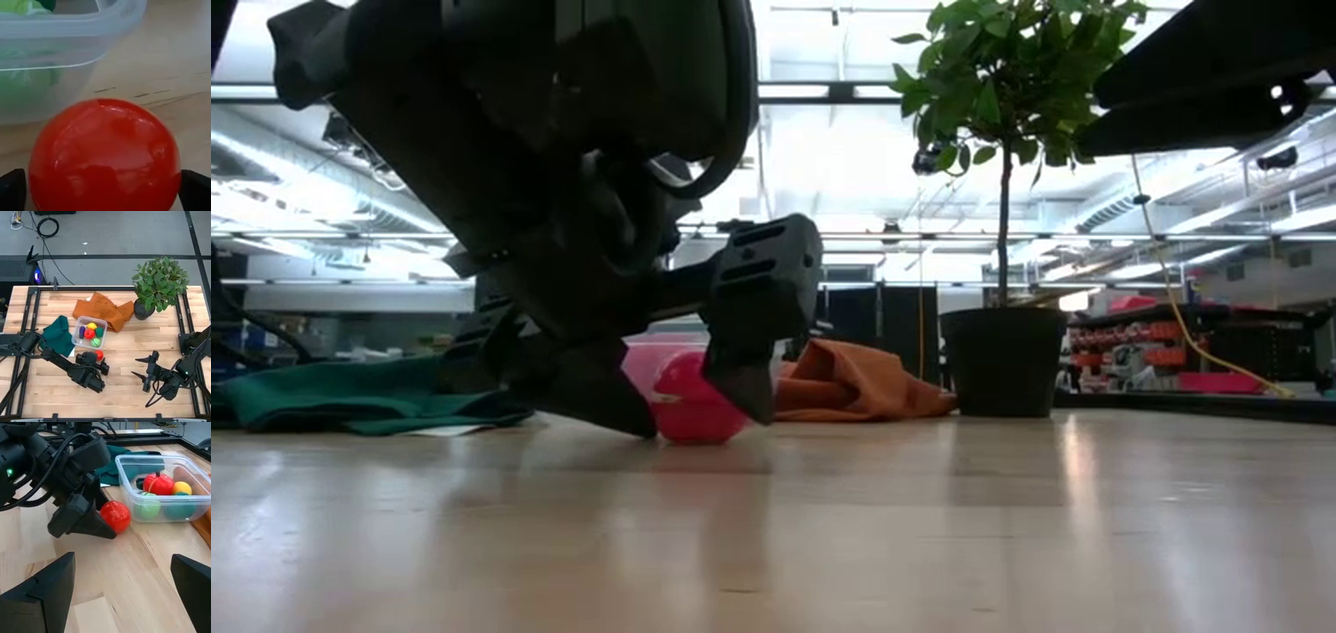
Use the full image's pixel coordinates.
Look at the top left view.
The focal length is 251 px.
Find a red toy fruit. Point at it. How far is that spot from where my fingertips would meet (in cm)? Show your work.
Where the fingertips would meet: at (103, 183), depth: about 11.0 cm
Red toy fruit: at (100, 172), depth: about 8.1 cm
Forward = object depth - fingertip depth = 8.1 - 11.0 = -2.9 cm
Right of the fingertips: about -0.3 cm
Down from the fingertips: about -0.9 cm
Distance = sqrt(forward^2 + right^2 + down^2) = sqrt((-2.9)^2 + (-0.3)^2 + (-0.9)^2) = 3.1 cm
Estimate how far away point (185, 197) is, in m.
0.102
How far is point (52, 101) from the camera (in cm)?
11.6
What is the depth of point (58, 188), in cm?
8.3
